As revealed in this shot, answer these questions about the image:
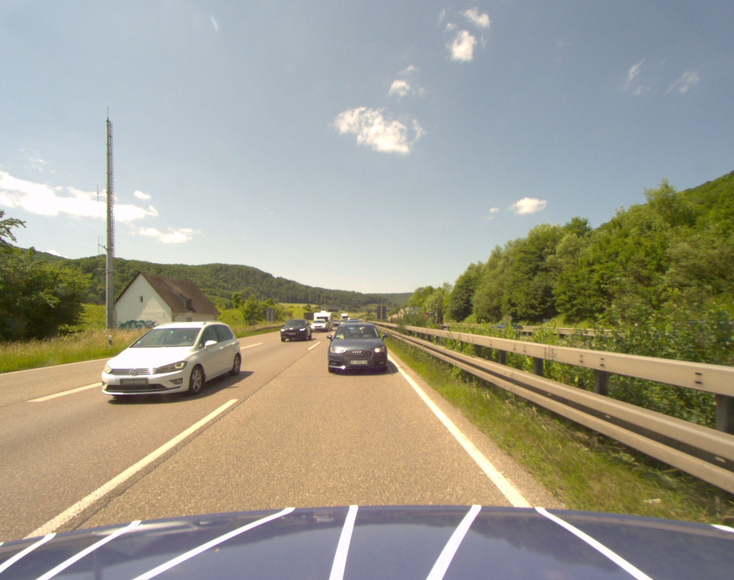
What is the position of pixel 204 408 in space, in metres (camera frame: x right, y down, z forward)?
(-3.14, 2.31, 6.72)

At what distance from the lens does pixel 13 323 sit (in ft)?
66.6

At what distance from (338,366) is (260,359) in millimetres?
6791

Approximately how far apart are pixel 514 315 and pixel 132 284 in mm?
50827

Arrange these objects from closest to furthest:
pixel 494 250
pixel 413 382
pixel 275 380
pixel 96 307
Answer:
pixel 413 382, pixel 275 380, pixel 96 307, pixel 494 250

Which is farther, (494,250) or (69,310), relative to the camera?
(494,250)

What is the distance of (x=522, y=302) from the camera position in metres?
50.0

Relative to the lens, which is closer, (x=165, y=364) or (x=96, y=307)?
(x=165, y=364)

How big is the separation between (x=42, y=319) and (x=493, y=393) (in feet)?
92.6

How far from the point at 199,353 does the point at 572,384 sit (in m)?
7.30

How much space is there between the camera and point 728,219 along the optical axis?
29732 millimetres

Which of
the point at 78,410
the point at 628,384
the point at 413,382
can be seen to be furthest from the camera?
the point at 413,382

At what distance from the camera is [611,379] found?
3.37 m

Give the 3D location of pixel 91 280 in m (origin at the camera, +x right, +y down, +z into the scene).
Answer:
(-23.35, -0.72, 30.11)

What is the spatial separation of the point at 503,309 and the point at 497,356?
59.5 m

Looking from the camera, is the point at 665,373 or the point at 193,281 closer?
the point at 665,373

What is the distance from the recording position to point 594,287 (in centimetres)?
3646

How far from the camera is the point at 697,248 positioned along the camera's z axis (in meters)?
28.5

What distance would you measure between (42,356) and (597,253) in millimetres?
43776

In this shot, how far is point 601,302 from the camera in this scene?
35549mm

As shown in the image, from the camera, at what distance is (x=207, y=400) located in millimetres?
7413

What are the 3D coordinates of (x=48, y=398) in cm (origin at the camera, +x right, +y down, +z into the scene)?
(-729, 250, 784)

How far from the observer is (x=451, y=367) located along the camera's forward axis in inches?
324
